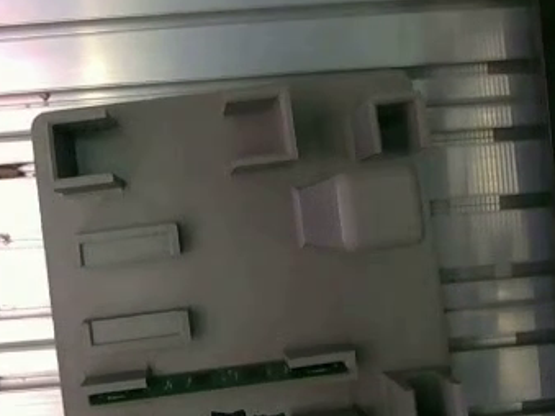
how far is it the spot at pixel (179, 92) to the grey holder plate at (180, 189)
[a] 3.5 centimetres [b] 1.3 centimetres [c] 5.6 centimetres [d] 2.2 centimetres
c
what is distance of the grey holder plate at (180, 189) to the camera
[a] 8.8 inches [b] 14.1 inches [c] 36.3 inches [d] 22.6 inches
b
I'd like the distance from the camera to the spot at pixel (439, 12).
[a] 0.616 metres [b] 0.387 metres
b
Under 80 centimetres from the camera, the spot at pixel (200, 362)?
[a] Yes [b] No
a
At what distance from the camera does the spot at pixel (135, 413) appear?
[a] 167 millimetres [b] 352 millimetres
b
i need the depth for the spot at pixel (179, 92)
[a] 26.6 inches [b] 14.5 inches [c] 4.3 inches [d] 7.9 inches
b
